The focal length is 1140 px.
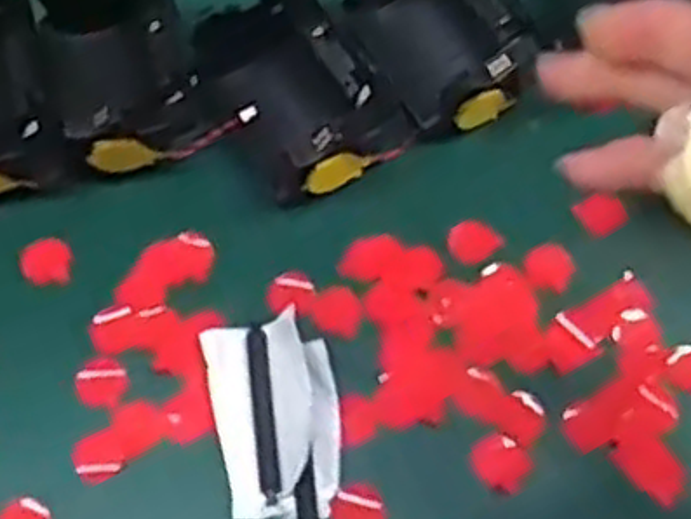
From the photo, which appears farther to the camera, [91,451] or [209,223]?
[209,223]

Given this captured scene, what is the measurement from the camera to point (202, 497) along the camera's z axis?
35.4 cm

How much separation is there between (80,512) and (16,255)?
0.09 meters

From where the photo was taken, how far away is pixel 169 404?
36.7 centimetres

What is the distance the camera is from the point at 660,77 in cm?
29.4

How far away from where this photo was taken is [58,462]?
359mm

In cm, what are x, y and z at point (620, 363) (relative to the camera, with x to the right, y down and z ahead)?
(9.1, 3.4, 37.9)

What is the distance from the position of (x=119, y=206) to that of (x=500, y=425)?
0.15 meters

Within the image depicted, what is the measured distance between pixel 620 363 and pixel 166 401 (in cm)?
14.8

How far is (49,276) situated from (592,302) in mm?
184

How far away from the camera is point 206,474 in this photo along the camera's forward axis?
0.36m

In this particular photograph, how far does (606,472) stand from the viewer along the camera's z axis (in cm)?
36.3

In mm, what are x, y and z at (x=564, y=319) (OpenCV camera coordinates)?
(73, 20, 382)

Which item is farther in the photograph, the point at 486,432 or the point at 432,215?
the point at 432,215

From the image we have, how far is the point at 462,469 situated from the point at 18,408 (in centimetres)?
14.1

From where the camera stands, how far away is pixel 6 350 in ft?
1.23

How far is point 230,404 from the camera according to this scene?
1.198 feet

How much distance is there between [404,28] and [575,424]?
0.507 feet

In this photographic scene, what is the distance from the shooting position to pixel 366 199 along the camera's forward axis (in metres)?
0.41

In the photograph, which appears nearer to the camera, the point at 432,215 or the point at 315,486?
the point at 315,486

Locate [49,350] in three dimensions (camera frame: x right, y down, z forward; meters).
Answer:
(-0.096, 0.029, 0.376)
